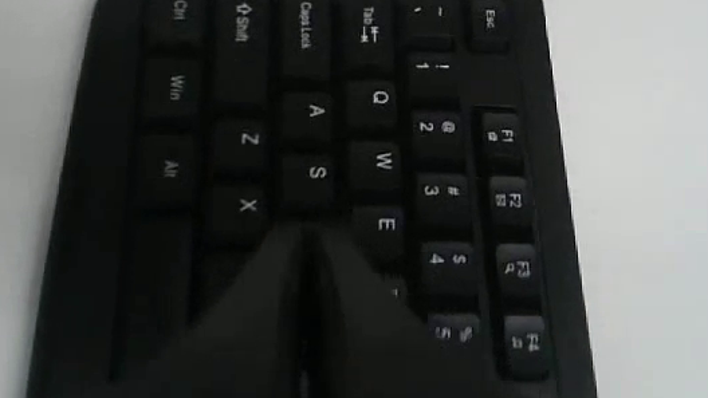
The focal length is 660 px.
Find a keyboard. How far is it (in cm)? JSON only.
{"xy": [247, 101], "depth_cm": 18.8}
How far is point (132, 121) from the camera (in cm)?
18.6
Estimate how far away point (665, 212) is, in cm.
21.6
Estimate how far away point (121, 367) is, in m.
0.17
